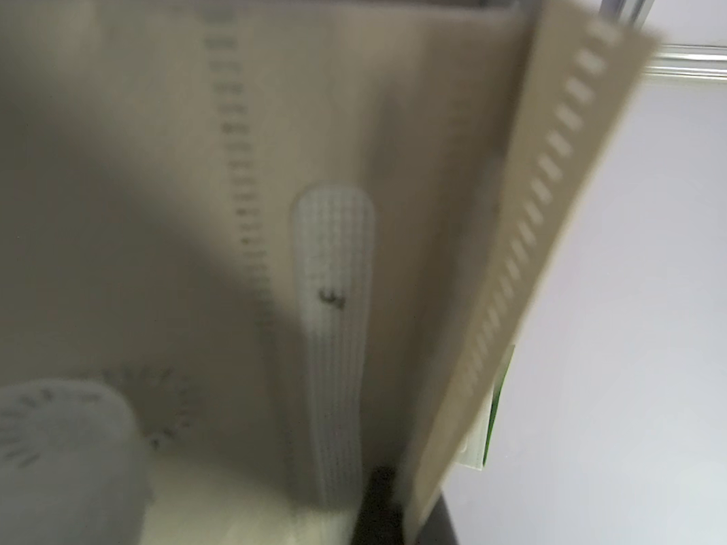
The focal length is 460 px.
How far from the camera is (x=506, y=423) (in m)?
0.647

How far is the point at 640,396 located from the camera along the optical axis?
1.971 feet

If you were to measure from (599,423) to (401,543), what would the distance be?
634 mm

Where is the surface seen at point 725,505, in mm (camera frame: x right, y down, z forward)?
(453, 271, 569)

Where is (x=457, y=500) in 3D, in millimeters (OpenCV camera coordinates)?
(134, 295, 661)

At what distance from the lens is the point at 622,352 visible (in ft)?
1.999

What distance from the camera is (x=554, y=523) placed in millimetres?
625

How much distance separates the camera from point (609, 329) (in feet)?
2.017

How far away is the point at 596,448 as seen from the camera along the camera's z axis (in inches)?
24.16

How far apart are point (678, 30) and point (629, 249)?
0.272m

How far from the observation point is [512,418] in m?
0.645

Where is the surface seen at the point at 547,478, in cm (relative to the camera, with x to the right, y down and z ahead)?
(25.1, 25.8, 62.9)

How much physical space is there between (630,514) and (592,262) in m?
0.308

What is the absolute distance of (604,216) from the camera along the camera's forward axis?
2.041 feet

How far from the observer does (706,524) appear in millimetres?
575
